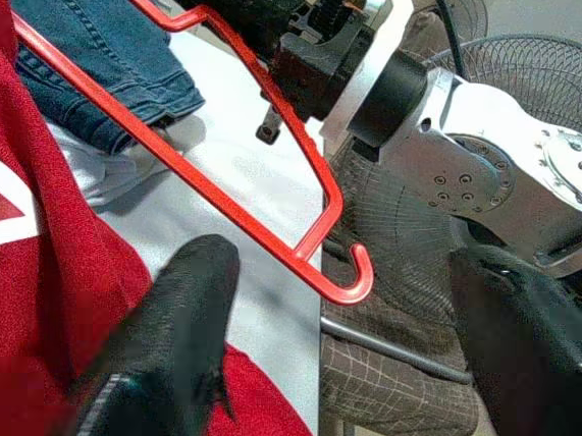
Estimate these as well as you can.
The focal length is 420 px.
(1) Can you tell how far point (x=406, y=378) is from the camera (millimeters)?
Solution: 785 millimeters.
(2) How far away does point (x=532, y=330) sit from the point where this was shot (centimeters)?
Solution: 6.4 centimeters.
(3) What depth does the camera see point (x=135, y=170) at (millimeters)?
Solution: 289 millimeters.
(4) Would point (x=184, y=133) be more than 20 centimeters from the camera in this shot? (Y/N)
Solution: Y.
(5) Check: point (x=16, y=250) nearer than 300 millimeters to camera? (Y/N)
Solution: Y.
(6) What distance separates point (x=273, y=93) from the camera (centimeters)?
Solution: 19.9 centimeters.
